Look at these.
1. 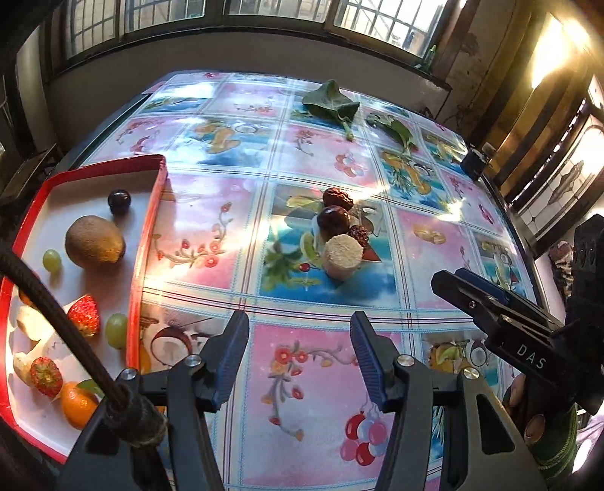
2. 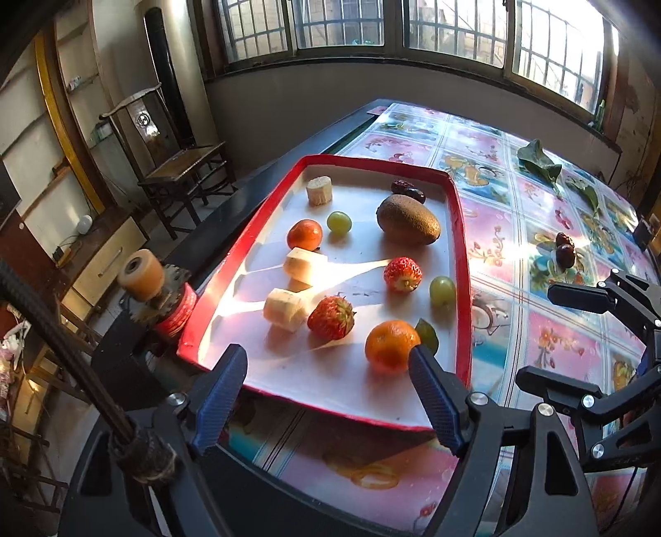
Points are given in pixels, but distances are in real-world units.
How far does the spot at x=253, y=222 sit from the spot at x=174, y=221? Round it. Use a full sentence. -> The straight-line distance between the spot at x=174, y=221 and the spot at x=253, y=222 is 1.59 m.
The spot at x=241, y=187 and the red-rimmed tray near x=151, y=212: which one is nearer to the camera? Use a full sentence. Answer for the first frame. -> Between the spot at x=241, y=187 and the red-rimmed tray near x=151, y=212, the one more in the foreground is the red-rimmed tray near x=151, y=212.
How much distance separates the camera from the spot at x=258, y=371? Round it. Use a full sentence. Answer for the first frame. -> Judging by eye, the spot at x=258, y=371 is 0.14 m from the camera.
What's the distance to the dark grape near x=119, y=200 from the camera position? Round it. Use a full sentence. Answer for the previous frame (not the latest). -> The dark grape near x=119, y=200 is at a depth of 0.16 m.
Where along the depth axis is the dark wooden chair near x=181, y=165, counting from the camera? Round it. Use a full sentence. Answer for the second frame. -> The dark wooden chair near x=181, y=165 sits 1.09 m from the camera.
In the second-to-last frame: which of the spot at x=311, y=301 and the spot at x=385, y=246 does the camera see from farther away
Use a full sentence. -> Comparing the spot at x=385, y=246 and the spot at x=311, y=301, the more distant object is the spot at x=385, y=246.
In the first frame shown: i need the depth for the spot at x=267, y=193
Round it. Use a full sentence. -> From the lens, the spot at x=267, y=193 is about 0.23 m away.
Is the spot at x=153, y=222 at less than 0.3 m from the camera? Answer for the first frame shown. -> Yes
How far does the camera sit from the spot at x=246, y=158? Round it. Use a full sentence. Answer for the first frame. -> The range from the camera to the spot at x=246, y=158 is 0.25 m.
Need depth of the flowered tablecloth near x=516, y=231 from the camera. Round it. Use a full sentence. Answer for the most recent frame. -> The estimated depth of the flowered tablecloth near x=516, y=231 from the camera is 0.25 m.
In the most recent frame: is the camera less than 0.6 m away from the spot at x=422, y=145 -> Yes
